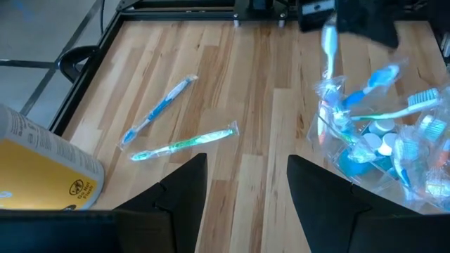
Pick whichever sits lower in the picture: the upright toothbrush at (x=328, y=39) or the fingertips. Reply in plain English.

In the picture, the fingertips appear lower than the upright toothbrush at (x=328, y=39).

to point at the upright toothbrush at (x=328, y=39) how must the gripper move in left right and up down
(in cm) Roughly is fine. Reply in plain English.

It needs 10 centimeters right and 6 centimeters up.

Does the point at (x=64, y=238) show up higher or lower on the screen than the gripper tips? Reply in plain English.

The point at (x=64, y=238) is lower in the frame.

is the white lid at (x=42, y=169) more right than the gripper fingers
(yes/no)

No.

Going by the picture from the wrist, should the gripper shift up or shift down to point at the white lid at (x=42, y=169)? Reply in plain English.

In the picture, down.

